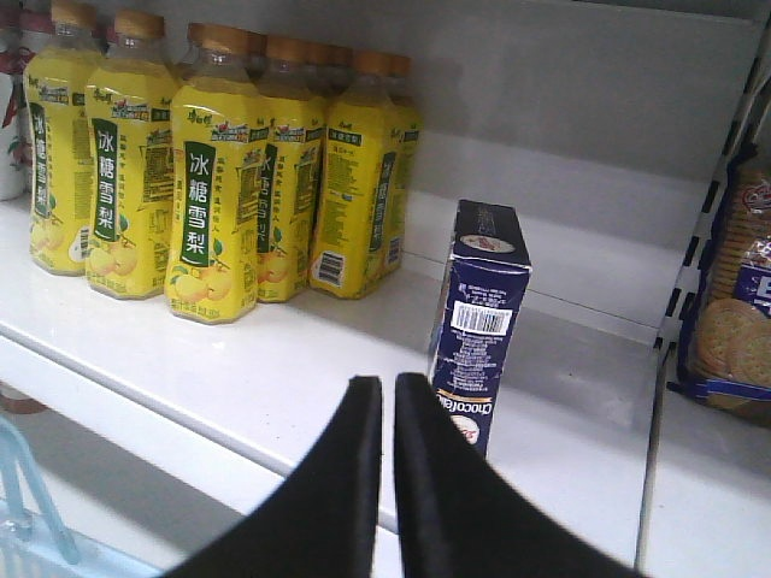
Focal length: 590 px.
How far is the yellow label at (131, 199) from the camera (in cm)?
44.6
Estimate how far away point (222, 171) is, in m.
0.42
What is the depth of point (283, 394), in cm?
38.7
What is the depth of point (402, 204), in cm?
59.8
